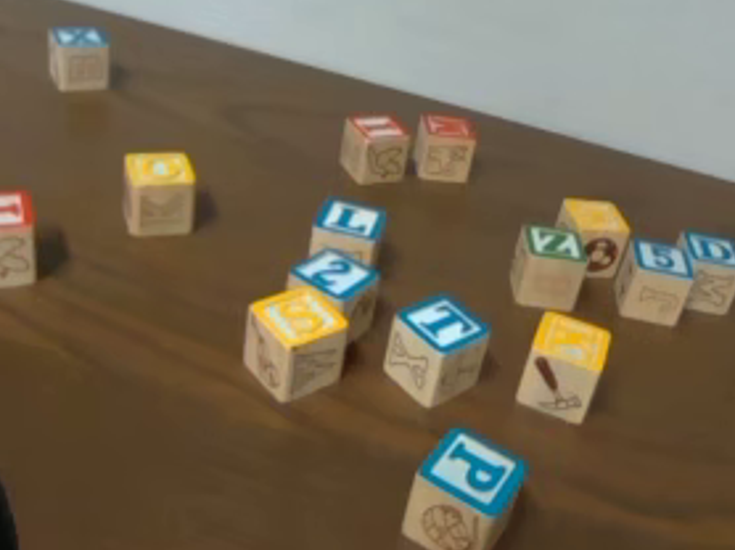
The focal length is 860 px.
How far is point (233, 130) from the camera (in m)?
0.532
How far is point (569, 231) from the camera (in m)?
0.437
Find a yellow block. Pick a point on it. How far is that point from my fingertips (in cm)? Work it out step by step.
Where the fingertips would meet: at (429, 539), depth ≈ 9.5 cm
Yellow block: at (572, 342), depth ≈ 36.1 cm
Forward = object depth − fingertip depth = 36.1 − 9.5 = 26.6 cm
Right of the fingertips ≈ 6.0 cm
Down from the fingertips ≈ 1.5 cm
Distance = √(forward² + right² + down²) = √(26.6² + 6.0² + 1.5²) = 27.3 cm
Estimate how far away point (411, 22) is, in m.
0.612
